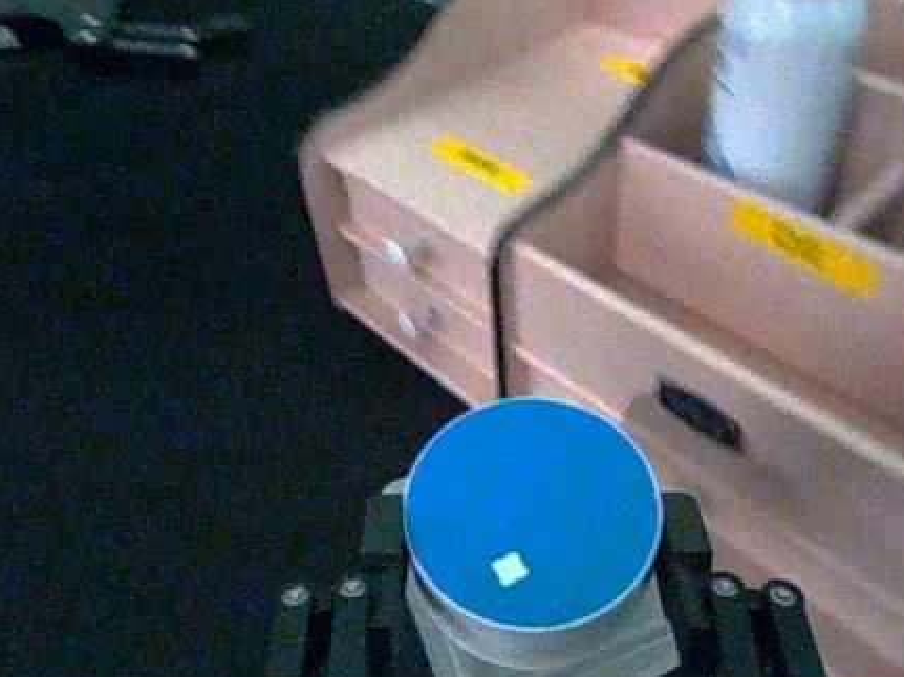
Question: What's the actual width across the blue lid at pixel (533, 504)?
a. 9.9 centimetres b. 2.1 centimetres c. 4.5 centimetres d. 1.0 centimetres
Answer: c

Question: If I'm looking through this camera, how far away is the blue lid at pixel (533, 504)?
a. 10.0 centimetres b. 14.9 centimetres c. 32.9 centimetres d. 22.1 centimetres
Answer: b

